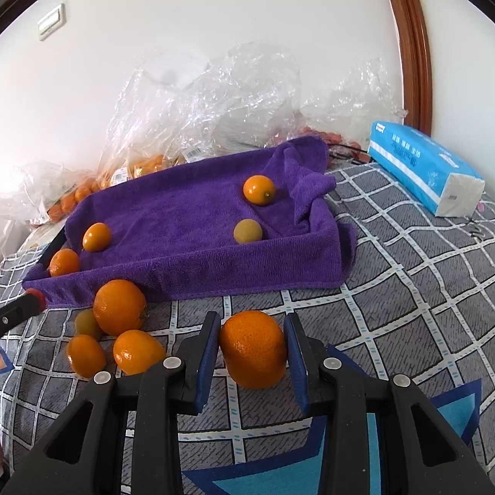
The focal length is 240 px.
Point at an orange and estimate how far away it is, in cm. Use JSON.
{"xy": [251, 339], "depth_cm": 10.0}
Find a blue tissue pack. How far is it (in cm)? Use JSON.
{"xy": [430, 164], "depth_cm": 17.2}
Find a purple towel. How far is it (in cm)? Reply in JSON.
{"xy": [172, 221], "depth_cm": 25.4}
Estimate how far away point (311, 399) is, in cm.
6.4
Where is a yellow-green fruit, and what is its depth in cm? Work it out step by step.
Pixel: (248, 231)
Edge pixels: (233, 233), (261, 228)
Span in pixels = sqrt((261 - 233)^2 + (233 - 228)^2) = 28 px
True span: about 2.3 cm
Depth = focal length * true span / span in pixels = 240 * 2.3 / 28 = 19.7 cm
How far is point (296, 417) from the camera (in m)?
0.101
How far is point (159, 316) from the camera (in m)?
0.166
